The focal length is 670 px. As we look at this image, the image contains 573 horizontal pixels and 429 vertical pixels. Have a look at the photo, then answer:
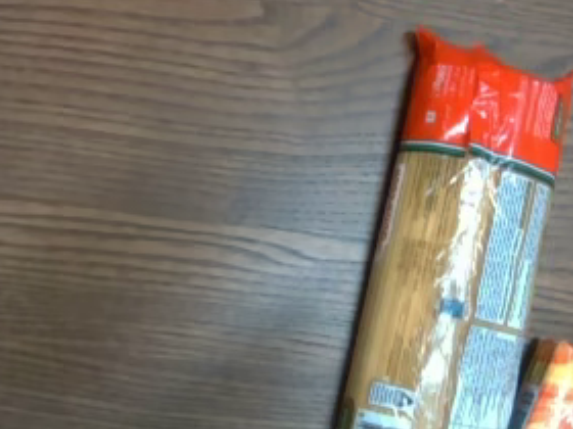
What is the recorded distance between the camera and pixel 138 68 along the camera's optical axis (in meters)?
0.357

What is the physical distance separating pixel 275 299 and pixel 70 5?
0.188 metres

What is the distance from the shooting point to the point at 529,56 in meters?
0.373

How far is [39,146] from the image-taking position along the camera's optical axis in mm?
349

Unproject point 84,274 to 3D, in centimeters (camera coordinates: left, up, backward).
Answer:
(10.1, -3.1, -34.3)

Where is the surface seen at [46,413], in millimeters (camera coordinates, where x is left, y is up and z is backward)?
(119, -99, -334)

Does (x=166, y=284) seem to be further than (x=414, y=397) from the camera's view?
Yes

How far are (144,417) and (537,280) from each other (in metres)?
0.221

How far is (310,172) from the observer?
356 millimetres

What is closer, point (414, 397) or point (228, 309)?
point (414, 397)

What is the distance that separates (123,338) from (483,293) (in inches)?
7.13

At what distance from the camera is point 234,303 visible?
346 millimetres

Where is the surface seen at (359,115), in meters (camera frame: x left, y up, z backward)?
(-0.040, 0.054, -0.362)

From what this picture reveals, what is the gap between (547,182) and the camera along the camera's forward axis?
0.332m

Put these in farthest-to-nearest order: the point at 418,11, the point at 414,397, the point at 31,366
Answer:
the point at 418,11, the point at 31,366, the point at 414,397

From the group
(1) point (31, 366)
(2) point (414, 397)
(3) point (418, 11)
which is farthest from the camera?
(3) point (418, 11)

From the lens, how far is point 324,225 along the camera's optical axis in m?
0.353

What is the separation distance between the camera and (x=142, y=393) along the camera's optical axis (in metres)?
0.338

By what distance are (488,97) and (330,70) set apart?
3.40 inches

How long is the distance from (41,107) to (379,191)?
0.593 feet

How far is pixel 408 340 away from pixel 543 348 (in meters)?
0.080

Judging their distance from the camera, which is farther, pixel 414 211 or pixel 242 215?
pixel 242 215

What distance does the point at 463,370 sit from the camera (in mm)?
312
